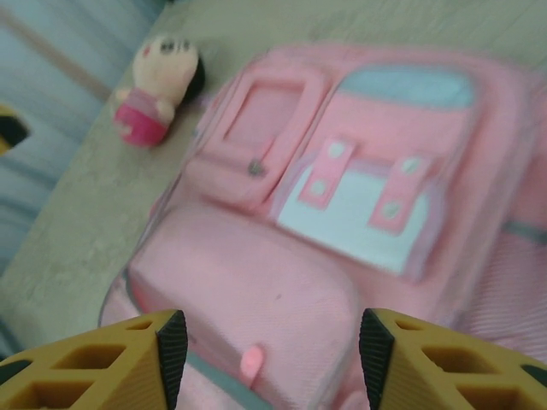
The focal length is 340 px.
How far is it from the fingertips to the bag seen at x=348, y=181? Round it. About 17 cm from the bag seen at x=348, y=181.
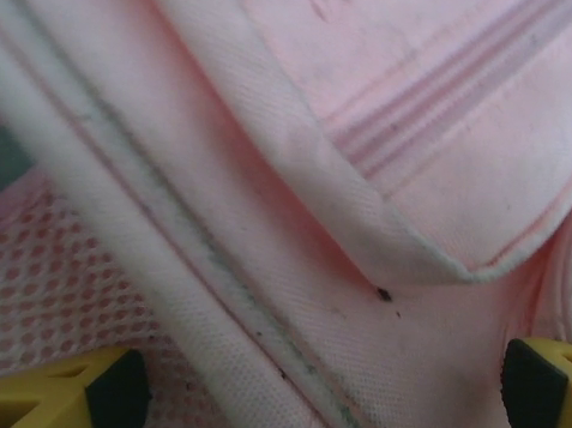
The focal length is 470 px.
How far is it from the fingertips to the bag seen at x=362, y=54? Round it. About 6 cm from the bag seen at x=362, y=54.
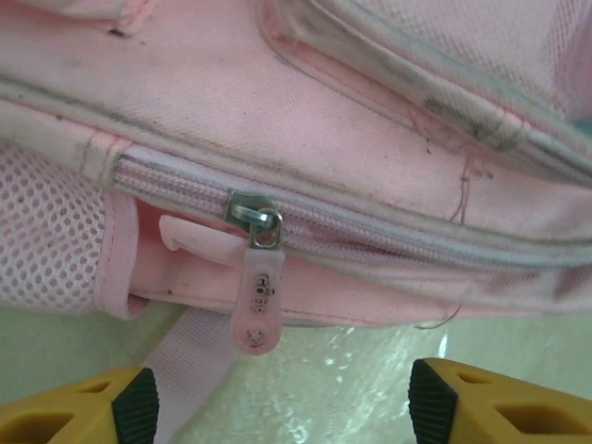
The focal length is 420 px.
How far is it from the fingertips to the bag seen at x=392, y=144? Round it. About 6 cm from the bag seen at x=392, y=144.
